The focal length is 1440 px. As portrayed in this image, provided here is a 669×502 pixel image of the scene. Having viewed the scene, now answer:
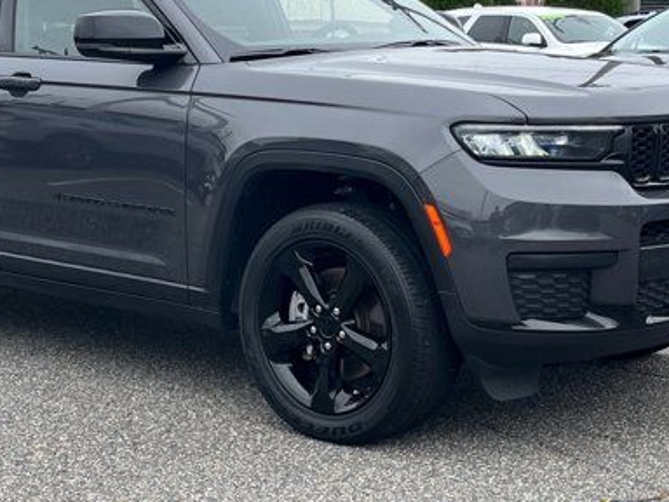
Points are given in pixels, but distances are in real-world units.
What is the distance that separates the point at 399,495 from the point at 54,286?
1.91 meters

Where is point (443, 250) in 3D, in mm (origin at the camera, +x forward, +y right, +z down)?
(4492, 336, -3)

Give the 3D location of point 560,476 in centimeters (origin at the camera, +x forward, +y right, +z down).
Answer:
(456, 70, 70)

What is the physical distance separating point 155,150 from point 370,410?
1235mm

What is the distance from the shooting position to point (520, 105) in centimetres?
443

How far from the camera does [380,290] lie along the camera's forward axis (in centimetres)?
465

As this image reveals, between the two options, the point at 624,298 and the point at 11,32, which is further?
the point at 11,32

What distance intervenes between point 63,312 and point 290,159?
2672 millimetres

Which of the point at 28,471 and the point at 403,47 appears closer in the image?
the point at 28,471

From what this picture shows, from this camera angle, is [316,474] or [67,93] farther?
[67,93]

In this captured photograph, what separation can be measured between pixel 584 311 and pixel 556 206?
1.14ft

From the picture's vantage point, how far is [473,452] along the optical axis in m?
4.80

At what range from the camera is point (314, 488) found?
4442 millimetres

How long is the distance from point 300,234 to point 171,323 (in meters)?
2.18

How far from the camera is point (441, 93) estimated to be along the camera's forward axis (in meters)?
4.57

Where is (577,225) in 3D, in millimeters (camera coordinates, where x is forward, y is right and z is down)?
(4392, 731, -77)

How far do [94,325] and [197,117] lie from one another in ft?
6.72

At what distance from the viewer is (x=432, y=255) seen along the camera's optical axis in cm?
453

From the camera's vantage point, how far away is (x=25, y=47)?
18.9ft

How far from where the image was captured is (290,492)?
4.41m

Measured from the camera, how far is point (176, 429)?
16.6 ft
